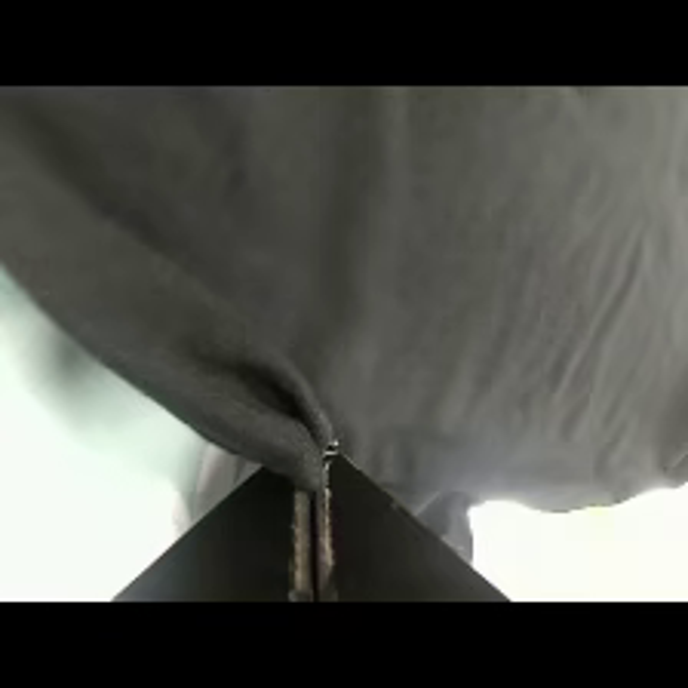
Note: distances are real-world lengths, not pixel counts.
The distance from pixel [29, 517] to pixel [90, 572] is 0.026 m.
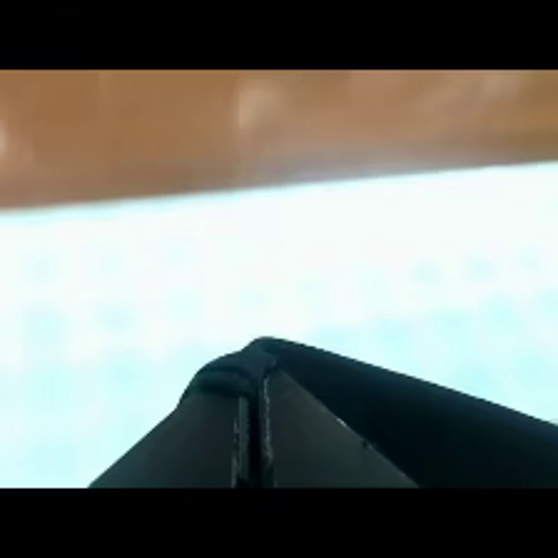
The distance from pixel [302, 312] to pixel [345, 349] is 0.065 m.
